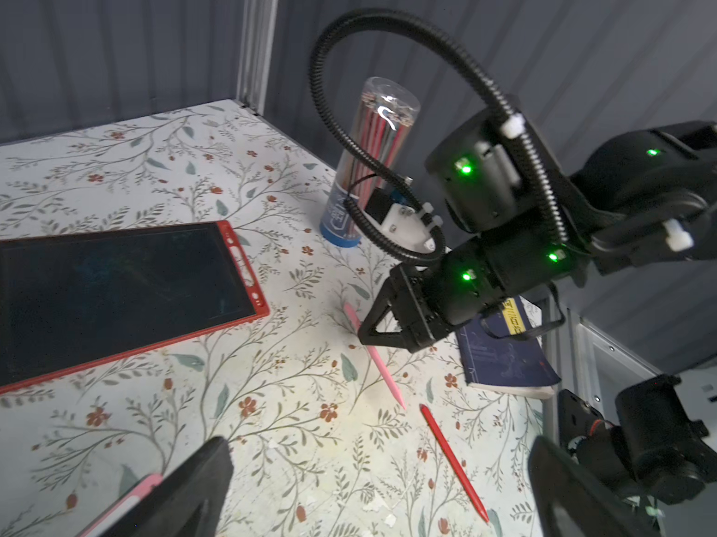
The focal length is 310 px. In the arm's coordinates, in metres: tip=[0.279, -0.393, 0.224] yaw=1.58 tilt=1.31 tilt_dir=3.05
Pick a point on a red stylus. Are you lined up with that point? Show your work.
Red stylus: at (425, 411)
Spot straight below the gripper: below the image
Offset right in the image ~ 0.134 m
Offset up in the image ~ 0.120 m
Image right, in the arm's axes = (cos(yaw), sin(yaw)) = (cos(1.58), sin(1.58)) = (-0.009, 1.000)
Image up, in the arm's axes = (-sin(yaw), cos(yaw)) = (-1.000, -0.009)
Move = offset right * image right + offset up * image up = 0.134 * (-0.009, 1.000) + 0.120 * (-1.000, -0.009) = (-0.121, 0.133) m
Target = tip + move = (0.279, -0.393) + (-0.121, 0.133) = (0.158, -0.260) m
Length of the move = sqrt((-0.121)**2 + 0.133**2) = 0.180 m
Lined up (within 0.02 m)? 0.180 >= 0.02, so no
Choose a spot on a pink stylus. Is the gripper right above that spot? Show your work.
Pink stylus: at (348, 307)
Spot straight below the gripper: below the image
Offset right in the image ~ 0.036 m
Offset up in the image ~ 0.229 m
Image right, in the arm's axes = (cos(yaw), sin(yaw)) = (cos(1.58), sin(1.58)) = (-0.009, 1.000)
Image up, in the arm's axes = (-sin(yaw), cos(yaw)) = (-1.000, -0.009)
Move = offset right * image right + offset up * image up = 0.036 * (-0.009, 1.000) + 0.229 * (-1.000, -0.009) = (-0.229, 0.034) m
Target = tip + move = (0.279, -0.393) + (-0.229, 0.034) = (0.050, -0.359) m
Length of the move = sqrt((-0.229)**2 + 0.034**2) = 0.232 m
Lined up (within 0.02 m)? 0.232 >= 0.02, so no
